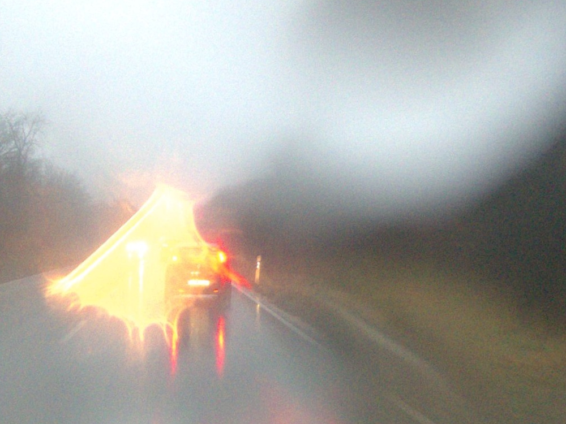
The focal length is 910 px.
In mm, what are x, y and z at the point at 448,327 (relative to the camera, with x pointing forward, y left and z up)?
(18286, -3231, -2161)

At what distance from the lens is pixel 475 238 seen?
79.5 ft

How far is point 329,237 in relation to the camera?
40489mm

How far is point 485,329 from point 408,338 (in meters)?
6.07

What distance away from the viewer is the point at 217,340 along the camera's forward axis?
860 inches

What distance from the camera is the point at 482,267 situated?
23.1 m

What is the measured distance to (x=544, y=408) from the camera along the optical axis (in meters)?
8.56

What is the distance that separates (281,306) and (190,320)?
2294 millimetres

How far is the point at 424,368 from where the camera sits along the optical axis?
10793mm

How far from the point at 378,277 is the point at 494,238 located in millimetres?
7450

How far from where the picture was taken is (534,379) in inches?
424

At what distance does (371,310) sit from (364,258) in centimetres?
1057

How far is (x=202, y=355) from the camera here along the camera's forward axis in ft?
71.2

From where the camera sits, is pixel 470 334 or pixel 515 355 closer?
pixel 515 355

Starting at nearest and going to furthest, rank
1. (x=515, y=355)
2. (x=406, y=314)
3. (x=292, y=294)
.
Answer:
(x=515, y=355) → (x=406, y=314) → (x=292, y=294)

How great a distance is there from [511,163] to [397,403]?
17.0m

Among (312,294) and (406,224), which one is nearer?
(312,294)

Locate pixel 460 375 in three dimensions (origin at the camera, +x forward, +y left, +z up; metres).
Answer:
(9.99, -1.89, -1.68)

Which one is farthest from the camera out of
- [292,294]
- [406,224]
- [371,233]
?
[406,224]

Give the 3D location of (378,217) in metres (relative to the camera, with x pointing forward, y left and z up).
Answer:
(30.35, -3.09, -0.18)

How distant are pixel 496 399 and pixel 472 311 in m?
12.7

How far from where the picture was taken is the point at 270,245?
104 ft

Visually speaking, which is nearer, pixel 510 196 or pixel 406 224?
pixel 510 196
